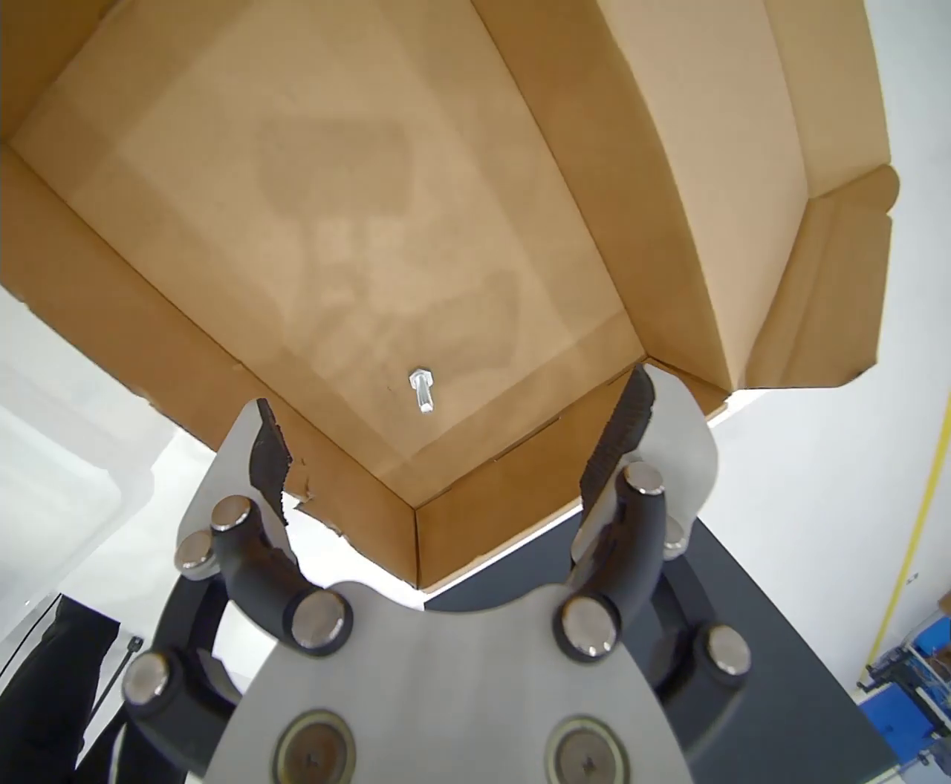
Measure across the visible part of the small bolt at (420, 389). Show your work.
True size ≈ 3.0 cm
Edge pixels: (420, 367), (422, 413)
Size in pixels = √((422 - 420)² + (413 - 367)²) = 46 px
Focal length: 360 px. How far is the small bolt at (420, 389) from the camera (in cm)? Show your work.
Distance = focal length · true size / size in pixels = 360 · 3.0 / 46 = 23.5 cm
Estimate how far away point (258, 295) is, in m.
0.19
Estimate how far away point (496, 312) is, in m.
0.21
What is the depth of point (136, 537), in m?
0.25
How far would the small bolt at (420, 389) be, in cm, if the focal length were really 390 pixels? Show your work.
Distance = focal length · true size / size in pixels = 390 · 3.0 / 46 = 25.4 cm
